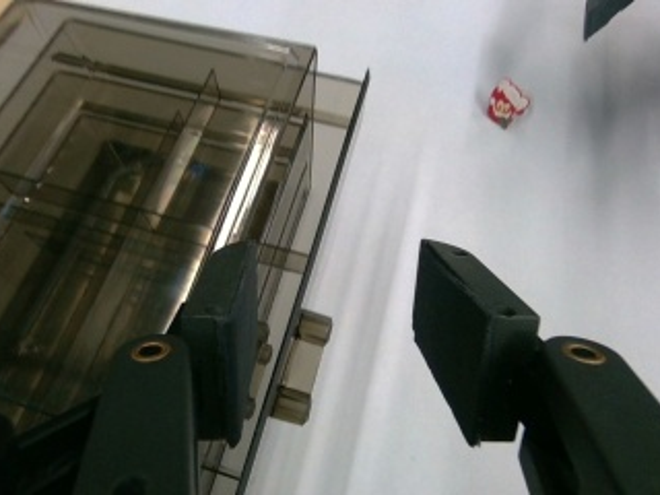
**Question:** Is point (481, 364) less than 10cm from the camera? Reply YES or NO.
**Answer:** YES

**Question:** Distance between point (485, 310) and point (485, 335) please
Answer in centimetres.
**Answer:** 0.4cm

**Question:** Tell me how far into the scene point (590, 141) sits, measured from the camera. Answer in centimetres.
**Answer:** 30.4cm

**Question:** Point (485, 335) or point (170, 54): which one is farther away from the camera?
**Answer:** point (170, 54)

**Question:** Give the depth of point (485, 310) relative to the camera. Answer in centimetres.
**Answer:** 7.5cm

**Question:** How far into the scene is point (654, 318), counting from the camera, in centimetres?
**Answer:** 25.6cm

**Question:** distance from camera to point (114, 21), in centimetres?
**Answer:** 17.8cm

